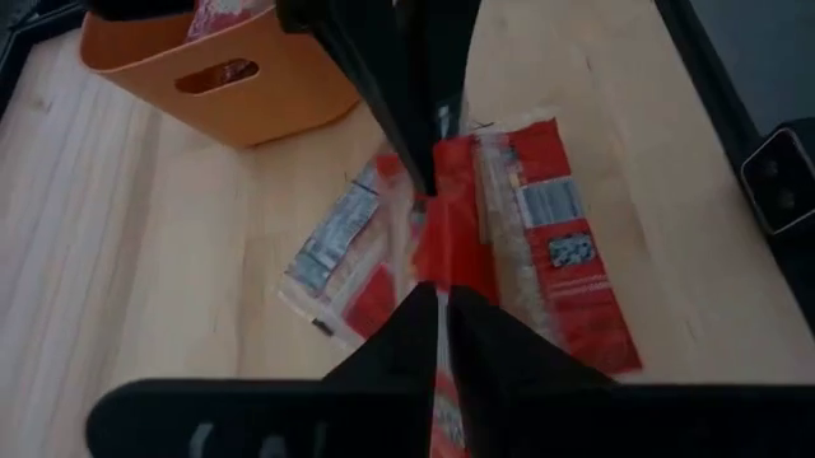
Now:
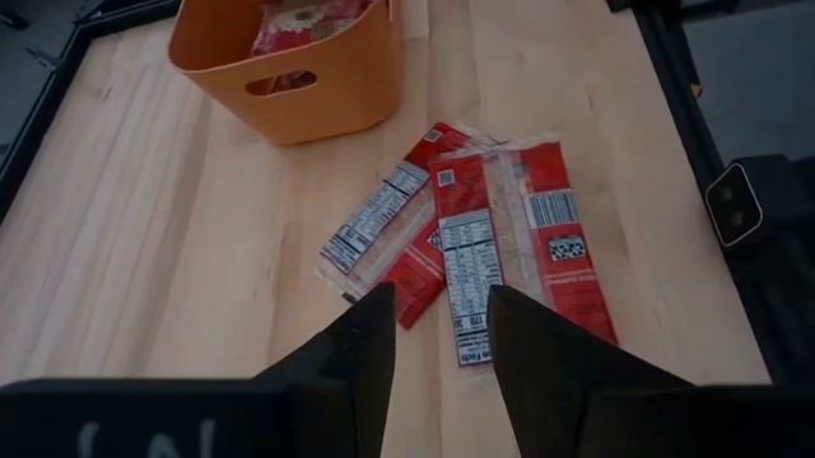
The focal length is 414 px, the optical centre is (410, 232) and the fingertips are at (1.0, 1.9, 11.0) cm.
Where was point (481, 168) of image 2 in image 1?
[464, 159]
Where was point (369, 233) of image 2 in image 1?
[339, 245]
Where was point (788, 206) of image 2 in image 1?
out of view
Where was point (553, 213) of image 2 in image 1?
[552, 207]
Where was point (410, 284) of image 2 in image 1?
[387, 304]
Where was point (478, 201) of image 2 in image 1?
[462, 199]
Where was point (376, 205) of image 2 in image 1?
[345, 211]
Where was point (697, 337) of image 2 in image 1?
[743, 352]
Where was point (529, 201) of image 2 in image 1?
[522, 195]
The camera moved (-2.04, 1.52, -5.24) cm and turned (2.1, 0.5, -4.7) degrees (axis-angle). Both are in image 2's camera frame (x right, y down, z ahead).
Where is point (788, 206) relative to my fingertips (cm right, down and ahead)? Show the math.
Match in image 1: out of view, so can't triangulate
Estimated depth ≈ 23.2 cm
Right of the camera ≈ 21.5 cm
Down from the camera ≈ -1.5 cm
From the fingertips = (right, down, depth) − fingertips = (21.5, -1.5, 23.2) − (1.0, 1.9, 11.0) = (20.5, -3.4, 12.2) cm
If I closed now, would that point be between the fingertips? no
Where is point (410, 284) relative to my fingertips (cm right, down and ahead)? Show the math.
Match in image 1: (387, 304)
Lens distortion: small
With the camera's turn undone = (387, 304) rotated by (-2.1, -0.5, 4.7) degrees = (377, 317)
Disparity in x = 377 − 410 = -33 px
Pixels from centre = 377 − 410 = -33 px
Depth = (focal length × move right − pixels from centre × move ahead) / disparity = (414 × (-2.04) − (-33) × (-5.24)) / (-33) = (-844.56 − 172.92) / (-33) = -1017.48 / (-33) = 30.8 cm
Right of the camera = (x − centre x) × depth / focal length = (410 − 410) × 30.8 / 414 = 0.0 cm
Down from the camera = (y − centre y) × depth / focal length = (284 − 232) × 30.8 / 414 = 3.9 cm
From the fingertips = (right, down, depth) − fingertips = (0.0, 3.9, 30.8) − (1.0, 1.9, 11.0) = (-1.0, 2.0, 19.8) cm
If I closed now, would that point be between the fingertips? no
